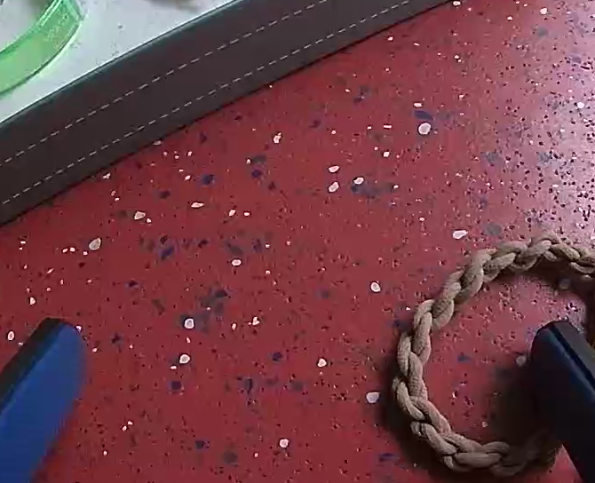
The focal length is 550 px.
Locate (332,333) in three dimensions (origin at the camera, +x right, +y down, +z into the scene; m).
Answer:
(0.008, 0.022, 0.129)

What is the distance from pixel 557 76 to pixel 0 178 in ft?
0.553

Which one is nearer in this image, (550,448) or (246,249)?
(550,448)

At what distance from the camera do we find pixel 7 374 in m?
0.093

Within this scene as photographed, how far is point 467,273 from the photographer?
126 mm

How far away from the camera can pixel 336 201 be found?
144 mm

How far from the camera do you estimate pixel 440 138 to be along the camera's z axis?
0.147 metres

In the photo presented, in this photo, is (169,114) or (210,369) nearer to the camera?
(210,369)

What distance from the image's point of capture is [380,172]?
5.72 inches

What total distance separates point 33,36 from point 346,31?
112 mm

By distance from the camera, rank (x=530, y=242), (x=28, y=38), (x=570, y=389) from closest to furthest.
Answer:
(x=570, y=389) < (x=530, y=242) < (x=28, y=38)

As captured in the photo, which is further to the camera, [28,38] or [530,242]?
[28,38]

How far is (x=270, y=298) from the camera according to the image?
0.135 metres

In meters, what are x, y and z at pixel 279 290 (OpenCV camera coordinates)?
(-0.004, 0.012, 0.136)

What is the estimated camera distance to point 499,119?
14.6 centimetres

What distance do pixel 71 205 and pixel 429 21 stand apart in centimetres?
12.9

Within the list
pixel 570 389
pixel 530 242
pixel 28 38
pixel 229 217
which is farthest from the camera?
pixel 28 38

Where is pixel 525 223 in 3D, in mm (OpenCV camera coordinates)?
(58, -4, 132)

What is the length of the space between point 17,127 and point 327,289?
9.0 centimetres

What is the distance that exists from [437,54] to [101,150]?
0.107 meters

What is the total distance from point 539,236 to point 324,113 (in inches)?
2.77

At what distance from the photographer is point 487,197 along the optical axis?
137mm

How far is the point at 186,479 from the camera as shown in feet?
0.389
